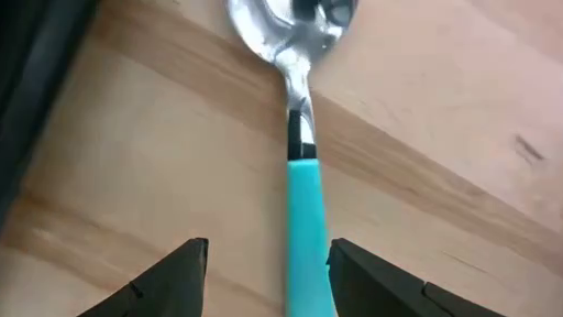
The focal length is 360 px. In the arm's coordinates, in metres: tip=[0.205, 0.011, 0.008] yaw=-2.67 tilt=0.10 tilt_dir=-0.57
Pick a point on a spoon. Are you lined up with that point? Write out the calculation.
Spoon: at (290, 29)
Going straight down, the gripper lands at: (270, 233)
Error right in the image ≈ 0.005 m
Error up in the image ≈ 0.067 m
Image right, in the arm's axes = (cos(yaw), sin(yaw)) = (cos(-2.67), sin(-2.67)) = (-0.891, -0.454)
Image up, in the arm's axes = (-sin(yaw), cos(yaw)) = (0.454, -0.891)
Move = error right · image right + error up · image up = 0.005 · (-0.891, -0.454) + 0.067 · (0.454, -0.891) = (0.026, -0.062) m
Target = tip + move = (0.205, 0.011) + (0.026, -0.062) = (0.231, -0.051) m
Length of the move = √(0.026² + (-0.062)²) = 0.067 m
Lined up (within 0.02 m)? 0.067 ≥ 0.02, so no
